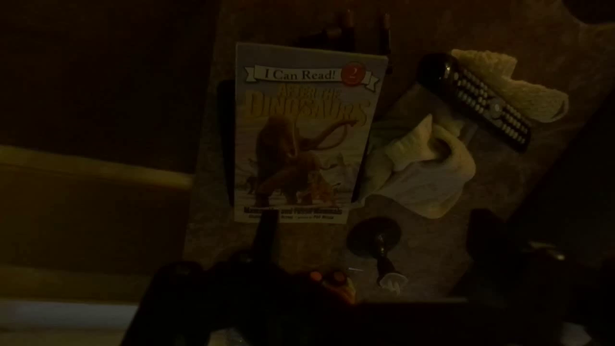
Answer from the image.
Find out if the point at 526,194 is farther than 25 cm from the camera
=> Yes.
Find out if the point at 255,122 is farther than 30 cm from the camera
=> Yes.
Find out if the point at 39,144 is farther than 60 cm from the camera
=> Yes.
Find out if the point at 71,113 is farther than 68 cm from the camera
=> Yes.
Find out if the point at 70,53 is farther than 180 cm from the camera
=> No.
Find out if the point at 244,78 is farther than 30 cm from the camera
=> Yes.
